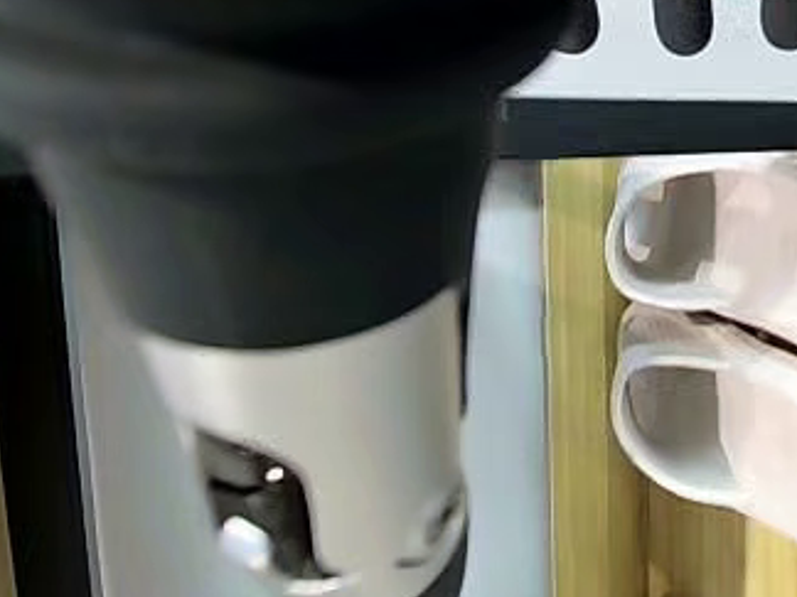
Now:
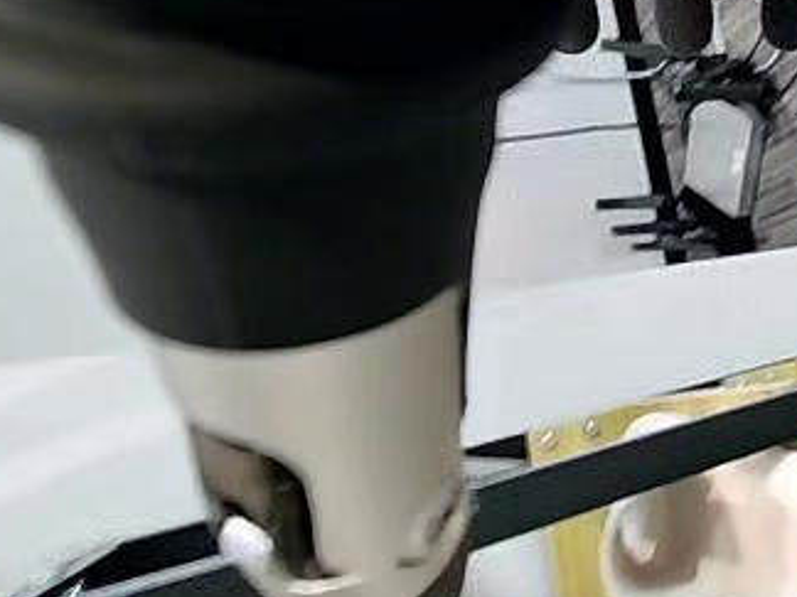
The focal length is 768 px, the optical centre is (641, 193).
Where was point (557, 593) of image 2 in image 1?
[544, 278]
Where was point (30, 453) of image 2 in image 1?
out of view
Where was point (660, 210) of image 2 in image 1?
out of view
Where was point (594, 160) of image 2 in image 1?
out of view
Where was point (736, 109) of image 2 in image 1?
out of view
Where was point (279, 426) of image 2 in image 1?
on the gripper
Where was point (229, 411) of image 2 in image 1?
on the gripper
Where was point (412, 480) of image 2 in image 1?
on the gripper
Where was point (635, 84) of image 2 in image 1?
out of view
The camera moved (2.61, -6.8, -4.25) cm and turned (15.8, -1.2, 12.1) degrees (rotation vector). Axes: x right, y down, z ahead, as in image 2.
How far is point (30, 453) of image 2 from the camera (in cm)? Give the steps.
In image 1: out of view, so can't triangulate
Depth ≈ 47.8 cm
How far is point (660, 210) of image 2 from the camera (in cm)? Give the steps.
In image 1: out of view, so can't triangulate
Depth ≈ 130.1 cm
